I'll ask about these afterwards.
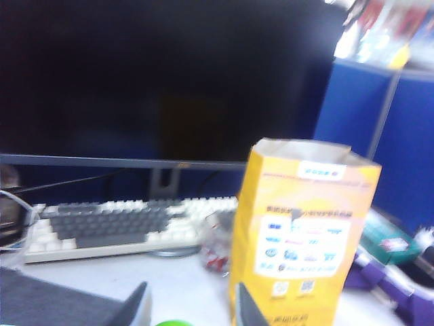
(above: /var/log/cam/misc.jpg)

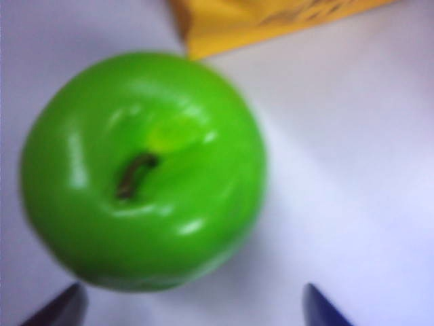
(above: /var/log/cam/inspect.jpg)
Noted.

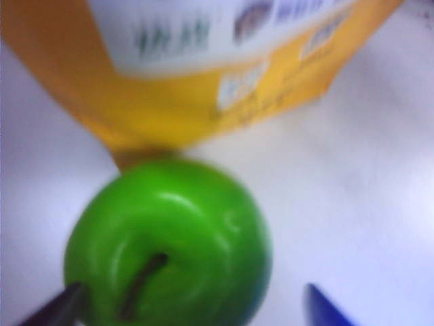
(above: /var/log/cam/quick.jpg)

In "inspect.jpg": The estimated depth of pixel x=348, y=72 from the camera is 176 mm.
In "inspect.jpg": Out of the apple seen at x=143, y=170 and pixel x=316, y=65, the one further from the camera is pixel x=316, y=65.
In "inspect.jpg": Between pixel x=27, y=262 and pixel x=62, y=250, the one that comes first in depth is pixel x=62, y=250.
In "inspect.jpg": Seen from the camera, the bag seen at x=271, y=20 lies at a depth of 152 mm.
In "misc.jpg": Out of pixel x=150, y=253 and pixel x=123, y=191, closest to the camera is pixel x=150, y=253.
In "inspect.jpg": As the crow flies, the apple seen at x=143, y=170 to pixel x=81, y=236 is 24 mm.
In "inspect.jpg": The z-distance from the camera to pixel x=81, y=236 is 84 mm.
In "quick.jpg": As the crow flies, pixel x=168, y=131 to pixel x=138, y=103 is 29 mm.
